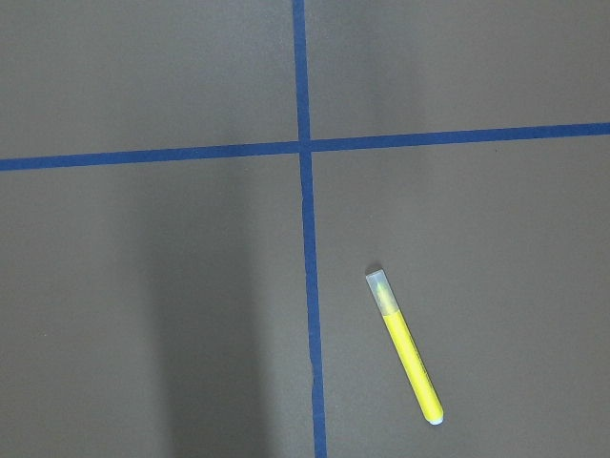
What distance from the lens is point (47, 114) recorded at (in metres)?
0.378

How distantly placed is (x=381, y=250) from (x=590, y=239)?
17.6cm

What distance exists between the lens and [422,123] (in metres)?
0.371

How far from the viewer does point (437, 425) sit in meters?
0.374

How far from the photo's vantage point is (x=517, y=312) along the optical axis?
0.372 m

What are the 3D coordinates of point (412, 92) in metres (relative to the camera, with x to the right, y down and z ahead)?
(0.090, -0.114, 0.371)

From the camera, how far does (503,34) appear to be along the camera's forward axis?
36.9 cm

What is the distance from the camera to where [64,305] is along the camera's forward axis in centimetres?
37.9

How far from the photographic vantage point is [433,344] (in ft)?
1.225

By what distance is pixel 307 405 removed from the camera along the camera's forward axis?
0.376 meters

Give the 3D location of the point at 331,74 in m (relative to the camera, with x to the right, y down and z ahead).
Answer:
(0.022, -0.129, 0.373)

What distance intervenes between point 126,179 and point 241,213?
10.3 cm

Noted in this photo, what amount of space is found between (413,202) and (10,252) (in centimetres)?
34.9

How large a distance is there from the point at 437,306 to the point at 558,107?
196 millimetres

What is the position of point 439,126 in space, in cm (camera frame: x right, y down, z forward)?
(11.4, -8.5, 37.1)

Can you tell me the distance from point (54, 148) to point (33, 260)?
99 mm

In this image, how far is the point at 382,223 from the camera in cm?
37.3

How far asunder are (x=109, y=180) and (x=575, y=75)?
405mm
